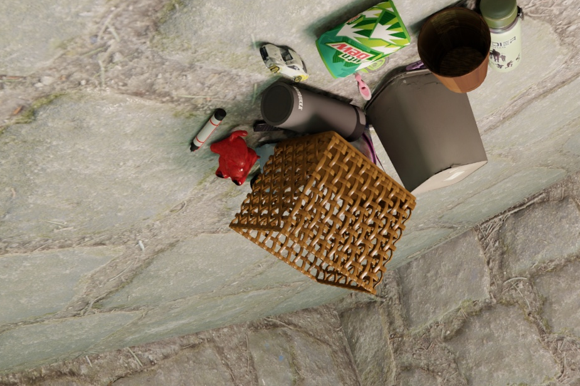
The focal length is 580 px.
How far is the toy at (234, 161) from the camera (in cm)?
120.3
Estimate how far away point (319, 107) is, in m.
1.110
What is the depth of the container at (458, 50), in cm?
111.1
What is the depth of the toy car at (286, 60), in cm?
97.0
